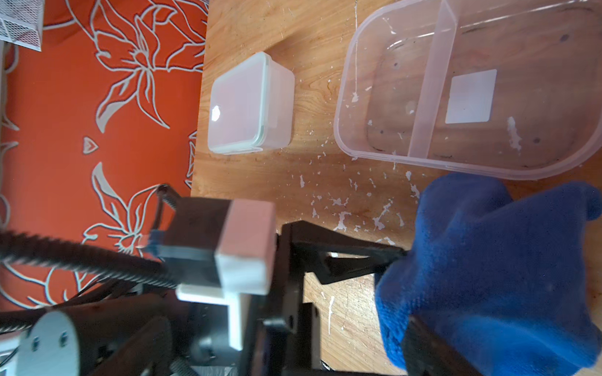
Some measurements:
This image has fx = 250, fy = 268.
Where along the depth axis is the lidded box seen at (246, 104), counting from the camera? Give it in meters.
Approximately 0.395 meters.

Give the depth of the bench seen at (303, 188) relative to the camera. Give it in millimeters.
Approximately 398 millimeters.

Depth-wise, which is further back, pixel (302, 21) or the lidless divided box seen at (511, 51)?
Pixel (302, 21).

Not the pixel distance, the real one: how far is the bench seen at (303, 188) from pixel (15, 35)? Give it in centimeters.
Approximately 63.7 centimeters.

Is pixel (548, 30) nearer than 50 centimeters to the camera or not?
Yep.

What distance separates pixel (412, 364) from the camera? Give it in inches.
Approximately 3.6 inches.

